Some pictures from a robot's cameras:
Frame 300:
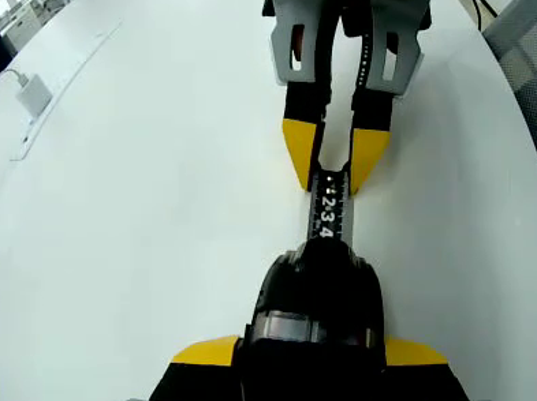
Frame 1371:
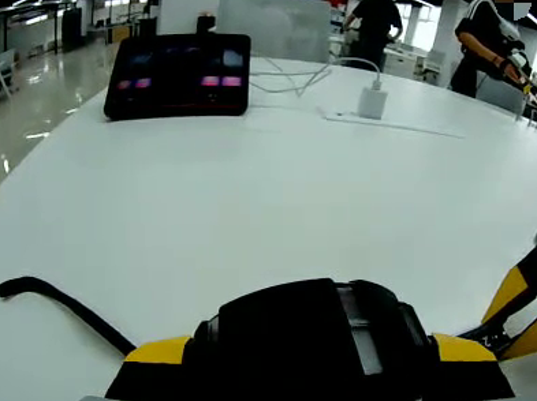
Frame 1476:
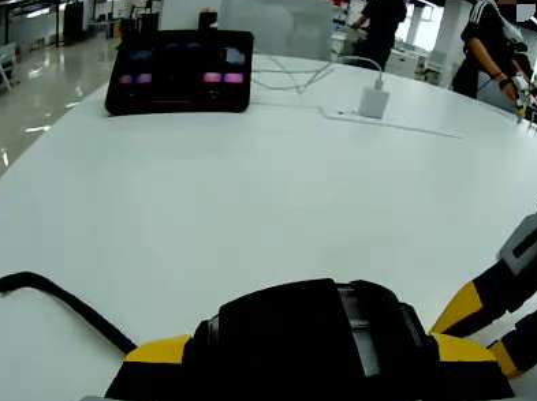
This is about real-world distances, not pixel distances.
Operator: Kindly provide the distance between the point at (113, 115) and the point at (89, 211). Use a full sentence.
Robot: The straight-line distance between the point at (113, 115) and the point at (89, 211) is 239 mm.
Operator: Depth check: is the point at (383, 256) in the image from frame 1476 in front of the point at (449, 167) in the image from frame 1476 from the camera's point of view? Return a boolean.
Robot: True
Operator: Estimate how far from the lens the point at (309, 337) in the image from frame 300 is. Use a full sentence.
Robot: As far as I can tell, the point at (309, 337) in the image from frame 300 is 73 mm from the camera.
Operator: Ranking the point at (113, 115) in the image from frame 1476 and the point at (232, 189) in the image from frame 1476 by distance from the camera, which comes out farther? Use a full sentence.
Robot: When the point at (113, 115) in the image from frame 1476 and the point at (232, 189) in the image from frame 1476 are compared by camera distance, the farther is the point at (113, 115) in the image from frame 1476.
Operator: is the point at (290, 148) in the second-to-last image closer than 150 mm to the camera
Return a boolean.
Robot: False
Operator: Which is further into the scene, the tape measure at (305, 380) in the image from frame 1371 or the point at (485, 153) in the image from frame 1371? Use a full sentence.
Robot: Between the tape measure at (305, 380) in the image from frame 1371 and the point at (485, 153) in the image from frame 1371, the more distant from the lens is the point at (485, 153) in the image from frame 1371.
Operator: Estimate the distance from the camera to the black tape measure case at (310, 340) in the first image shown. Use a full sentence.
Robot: The picture puts the black tape measure case at (310, 340) in the first image shown at a depth of 72 mm.
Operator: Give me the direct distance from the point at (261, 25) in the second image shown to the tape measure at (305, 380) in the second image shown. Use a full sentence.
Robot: The tape measure at (305, 380) in the second image shown lies at a distance from the point at (261, 25) in the second image shown of about 1124 mm.
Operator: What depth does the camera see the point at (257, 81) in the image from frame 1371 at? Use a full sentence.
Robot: The estimated depth of the point at (257, 81) in the image from frame 1371 from the camera is 634 mm.
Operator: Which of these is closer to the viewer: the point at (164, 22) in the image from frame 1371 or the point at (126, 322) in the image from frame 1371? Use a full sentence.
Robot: Out of the point at (164, 22) in the image from frame 1371 and the point at (126, 322) in the image from frame 1371, closest to the camera is the point at (126, 322) in the image from frame 1371.
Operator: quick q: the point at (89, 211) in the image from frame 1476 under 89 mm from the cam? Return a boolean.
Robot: False
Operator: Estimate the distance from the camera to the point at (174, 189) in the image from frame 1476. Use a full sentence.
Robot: The point at (174, 189) in the image from frame 1476 appears at a camera distance of 256 mm.
